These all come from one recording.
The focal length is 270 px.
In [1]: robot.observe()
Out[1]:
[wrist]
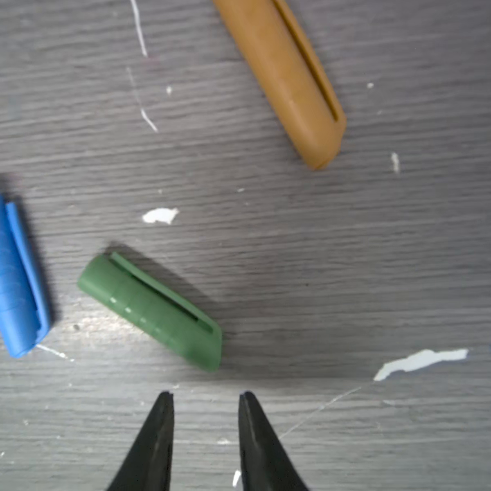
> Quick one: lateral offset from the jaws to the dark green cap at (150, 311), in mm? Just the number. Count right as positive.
-19
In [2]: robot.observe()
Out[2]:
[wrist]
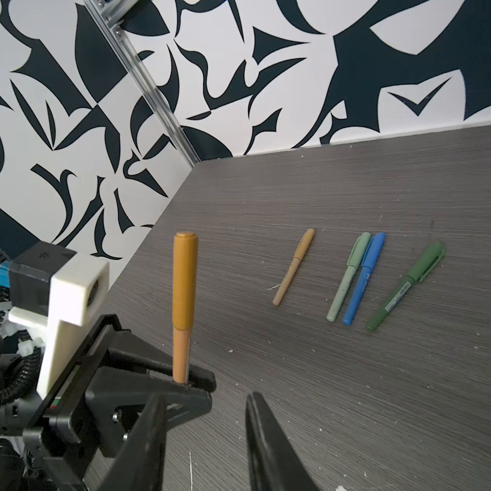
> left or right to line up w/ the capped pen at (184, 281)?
left
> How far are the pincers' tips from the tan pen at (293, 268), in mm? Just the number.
369
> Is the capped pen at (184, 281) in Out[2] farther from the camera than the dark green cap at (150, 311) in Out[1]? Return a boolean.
true
